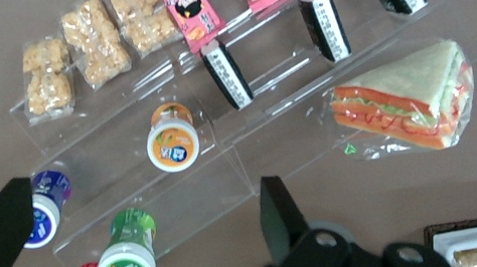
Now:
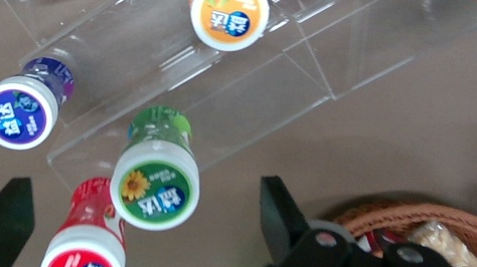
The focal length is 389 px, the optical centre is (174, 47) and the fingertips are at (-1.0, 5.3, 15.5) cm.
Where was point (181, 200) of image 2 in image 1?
out of view
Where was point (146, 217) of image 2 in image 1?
out of view
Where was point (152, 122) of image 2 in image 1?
[125, 224]
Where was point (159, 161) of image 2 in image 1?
[126, 259]
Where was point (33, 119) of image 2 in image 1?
[42, 226]
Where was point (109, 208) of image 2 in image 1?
out of view
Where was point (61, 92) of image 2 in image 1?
[62, 198]
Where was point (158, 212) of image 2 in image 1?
out of view
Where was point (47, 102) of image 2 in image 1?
[51, 212]
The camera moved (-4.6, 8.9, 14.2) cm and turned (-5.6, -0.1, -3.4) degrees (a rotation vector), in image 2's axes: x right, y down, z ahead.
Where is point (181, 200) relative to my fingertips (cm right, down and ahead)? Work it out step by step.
In image 1: out of view, so can't triangulate
Depth by eye ≈ 23.8 cm
Right of the camera = (x − centre x) × depth ÷ focal length = (181 − 174) × 23.8 ÷ 389 = 0.4 cm
Down from the camera = (y − centre y) × depth ÷ focal length = (200 − 47) × 23.8 ÷ 389 = 9.4 cm
Offset = (right, down, depth) − fingertips = (0.4, 9.4, 23.8) − (-1.0, 5.3, 15.5) = (1.4, 4.1, 8.3) cm
Between the fingers? no
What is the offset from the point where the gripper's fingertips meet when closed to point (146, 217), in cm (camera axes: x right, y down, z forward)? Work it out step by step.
In image 1: out of view, so can't triangulate
Depth by eye ≈ 24.2 cm
Right of the camera = (x − centre x) × depth ÷ focal length = (146 − 174) × 24.2 ÷ 389 = -1.7 cm
Down from the camera = (y − centre y) × depth ÷ focal length = (217 − 47) × 24.2 ÷ 389 = 10.6 cm
Offset = (right, down, depth) − fingertips = (-1.7, 10.6, 24.2) − (-1.0, 5.3, 15.5) = (-0.7, 5.3, 8.7) cm
Between the fingers? no
